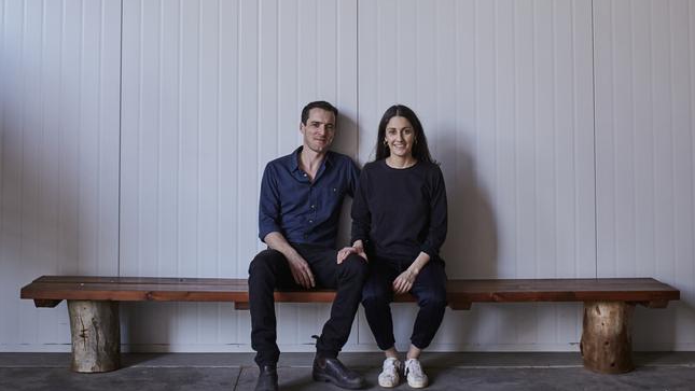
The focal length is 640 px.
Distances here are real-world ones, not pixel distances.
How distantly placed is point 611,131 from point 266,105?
1.93 m

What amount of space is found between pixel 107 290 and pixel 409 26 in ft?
6.95

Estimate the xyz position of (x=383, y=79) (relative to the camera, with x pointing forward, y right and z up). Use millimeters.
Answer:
(3579, 198, 647)

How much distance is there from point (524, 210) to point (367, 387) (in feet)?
4.38

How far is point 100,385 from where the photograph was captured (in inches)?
122

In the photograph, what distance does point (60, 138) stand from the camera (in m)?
3.57

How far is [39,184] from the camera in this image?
3.57 metres

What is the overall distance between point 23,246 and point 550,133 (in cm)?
301

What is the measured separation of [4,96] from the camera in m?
3.56

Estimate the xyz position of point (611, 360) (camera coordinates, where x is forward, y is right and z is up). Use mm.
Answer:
(3259, 1336, -834)

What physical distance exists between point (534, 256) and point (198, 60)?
7.12 feet

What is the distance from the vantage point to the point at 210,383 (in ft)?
10.2

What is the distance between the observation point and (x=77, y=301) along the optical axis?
10.5ft

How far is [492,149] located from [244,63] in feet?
4.81

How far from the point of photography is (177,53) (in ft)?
11.7

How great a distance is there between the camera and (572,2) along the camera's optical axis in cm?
361

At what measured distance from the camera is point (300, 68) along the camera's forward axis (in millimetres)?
3570

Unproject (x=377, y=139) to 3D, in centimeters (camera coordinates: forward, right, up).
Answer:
(354, 17, 31)
